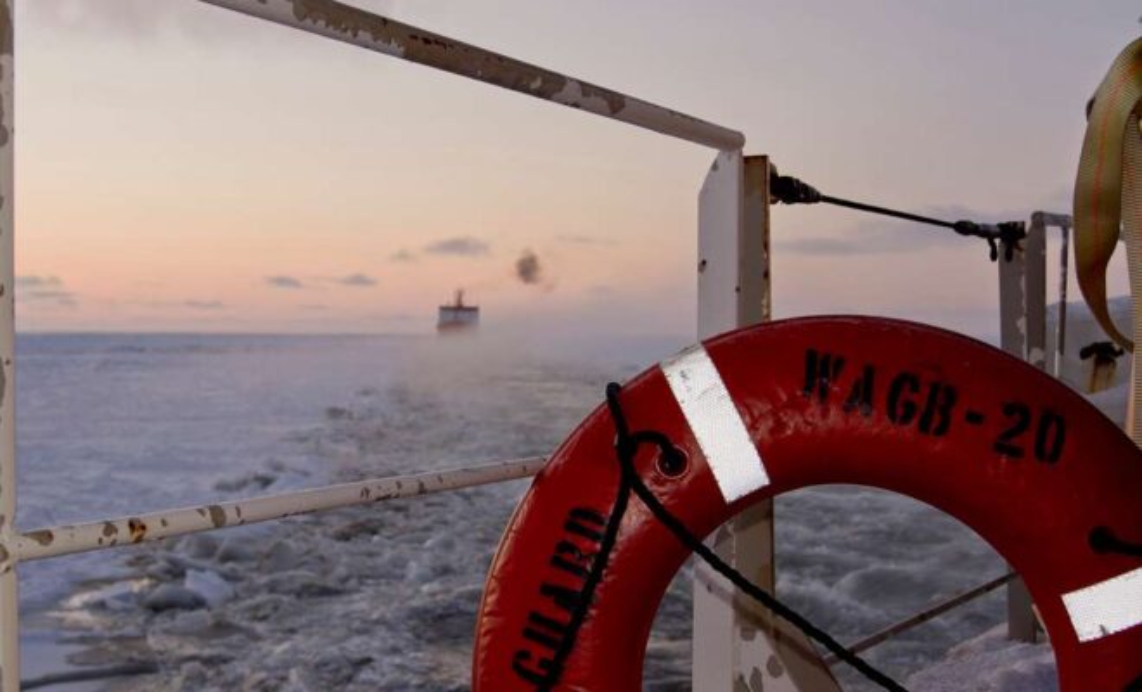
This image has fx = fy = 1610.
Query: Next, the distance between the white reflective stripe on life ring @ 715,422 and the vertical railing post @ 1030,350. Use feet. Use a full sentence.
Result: The distance from the white reflective stripe on life ring @ 715,422 to the vertical railing post @ 1030,350 is 5.3 ft.
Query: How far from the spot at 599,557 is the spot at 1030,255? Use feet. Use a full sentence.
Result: The spot at 1030,255 and the spot at 599,557 sit about 5.5 ft from each other.
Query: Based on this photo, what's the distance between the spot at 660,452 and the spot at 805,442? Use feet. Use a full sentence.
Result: In the real scene, the spot at 660,452 and the spot at 805,442 are separated by 0.5 ft, point to point.
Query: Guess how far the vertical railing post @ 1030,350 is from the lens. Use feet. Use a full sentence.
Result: Measured from the camera, the vertical railing post @ 1030,350 is 9.9 ft away.
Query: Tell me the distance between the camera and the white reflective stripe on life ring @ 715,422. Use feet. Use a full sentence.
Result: Along the camera's viewing axis, the white reflective stripe on life ring @ 715,422 is 5.2 ft out.
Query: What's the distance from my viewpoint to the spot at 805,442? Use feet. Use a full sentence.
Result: Measured from the camera, the spot at 805,442 is 5.2 ft away.
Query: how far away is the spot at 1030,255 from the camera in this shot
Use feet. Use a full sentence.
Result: The distance between the camera and the spot at 1030,255 comes out to 9.9 ft.
